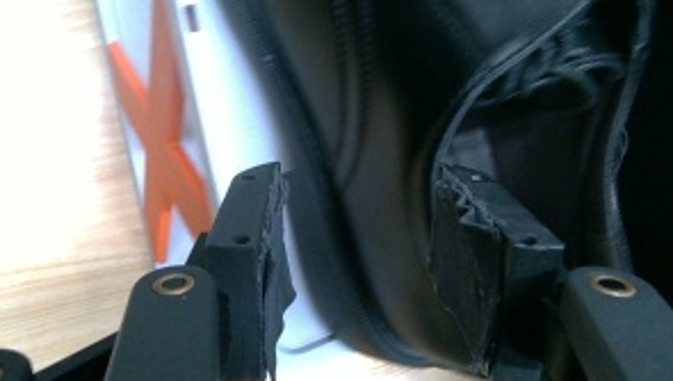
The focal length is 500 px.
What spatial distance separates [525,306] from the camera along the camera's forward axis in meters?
0.08

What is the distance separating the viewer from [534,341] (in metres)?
0.08

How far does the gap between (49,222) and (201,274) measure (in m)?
0.28

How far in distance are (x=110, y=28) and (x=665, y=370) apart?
337 mm

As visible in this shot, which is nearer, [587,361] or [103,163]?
[587,361]

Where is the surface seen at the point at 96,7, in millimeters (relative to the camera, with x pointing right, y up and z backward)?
(-154, 117, -310)

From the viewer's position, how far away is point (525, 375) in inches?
3.24

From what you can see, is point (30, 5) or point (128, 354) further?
point (30, 5)

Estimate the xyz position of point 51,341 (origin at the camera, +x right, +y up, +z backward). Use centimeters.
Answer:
(-18.0, -9.5, -30.1)

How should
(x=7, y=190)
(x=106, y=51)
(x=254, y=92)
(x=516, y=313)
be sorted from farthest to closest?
1. (x=106, y=51)
2. (x=7, y=190)
3. (x=254, y=92)
4. (x=516, y=313)

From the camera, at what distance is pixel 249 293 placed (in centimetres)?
7.8

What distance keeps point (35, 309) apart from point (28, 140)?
0.10 meters

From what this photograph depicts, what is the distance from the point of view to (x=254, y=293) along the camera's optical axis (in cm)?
7.8

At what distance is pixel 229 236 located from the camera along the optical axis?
7.9 cm

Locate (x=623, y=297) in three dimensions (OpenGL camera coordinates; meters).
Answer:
(0.039, -0.015, -0.070)

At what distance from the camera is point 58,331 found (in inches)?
11.93

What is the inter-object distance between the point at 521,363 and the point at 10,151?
312 mm

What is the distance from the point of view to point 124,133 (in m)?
0.32

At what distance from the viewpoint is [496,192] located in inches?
3.78

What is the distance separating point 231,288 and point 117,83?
0.28 m

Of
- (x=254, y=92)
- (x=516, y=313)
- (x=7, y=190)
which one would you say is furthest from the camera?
(x=7, y=190)

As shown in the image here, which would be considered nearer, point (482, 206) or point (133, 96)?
point (482, 206)

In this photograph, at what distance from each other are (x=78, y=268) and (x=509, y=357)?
0.983 feet
